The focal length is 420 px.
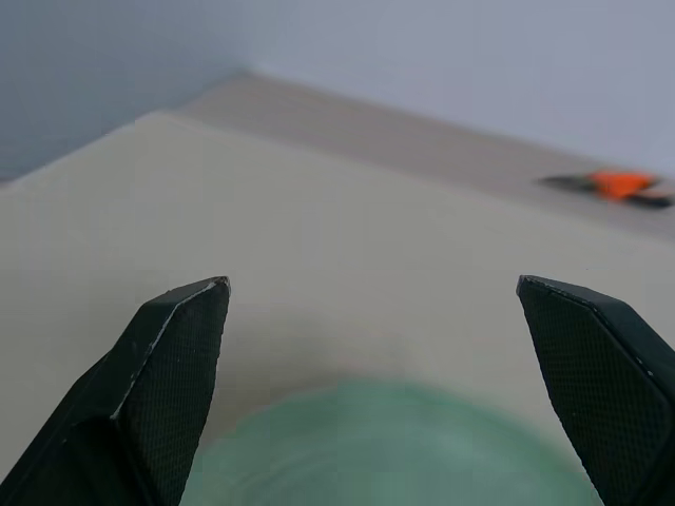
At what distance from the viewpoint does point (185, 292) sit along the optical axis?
0.083 m

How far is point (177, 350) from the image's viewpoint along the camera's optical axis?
72 millimetres

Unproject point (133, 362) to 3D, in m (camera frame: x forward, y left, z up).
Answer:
(0.062, 0.031, -0.016)

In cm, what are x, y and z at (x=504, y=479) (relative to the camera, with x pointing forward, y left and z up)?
(15.7, -6.3, -8.5)

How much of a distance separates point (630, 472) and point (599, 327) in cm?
2.3

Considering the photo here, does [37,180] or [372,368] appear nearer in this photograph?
[372,368]

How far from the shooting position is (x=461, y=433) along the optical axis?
0.169 meters

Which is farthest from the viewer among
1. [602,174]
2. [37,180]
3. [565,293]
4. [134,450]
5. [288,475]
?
[602,174]

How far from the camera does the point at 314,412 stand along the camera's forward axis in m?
0.162

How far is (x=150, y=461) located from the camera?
0.061 metres

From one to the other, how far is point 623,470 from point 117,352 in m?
0.082

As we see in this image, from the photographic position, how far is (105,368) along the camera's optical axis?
2.44 inches

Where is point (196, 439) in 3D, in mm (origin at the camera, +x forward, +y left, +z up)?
(78, 27, -35)

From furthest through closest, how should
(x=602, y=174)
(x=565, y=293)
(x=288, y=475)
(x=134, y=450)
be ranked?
(x=602, y=174) → (x=288, y=475) → (x=565, y=293) → (x=134, y=450)

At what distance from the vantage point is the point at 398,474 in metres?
0.154

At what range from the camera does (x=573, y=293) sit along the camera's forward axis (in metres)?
0.081

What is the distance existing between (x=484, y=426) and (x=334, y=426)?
6.3cm

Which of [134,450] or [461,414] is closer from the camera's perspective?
[134,450]

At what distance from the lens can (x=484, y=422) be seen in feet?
0.564

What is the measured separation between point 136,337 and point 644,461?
8.0 cm

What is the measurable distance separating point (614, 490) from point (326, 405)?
112 millimetres

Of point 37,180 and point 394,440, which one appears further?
point 37,180
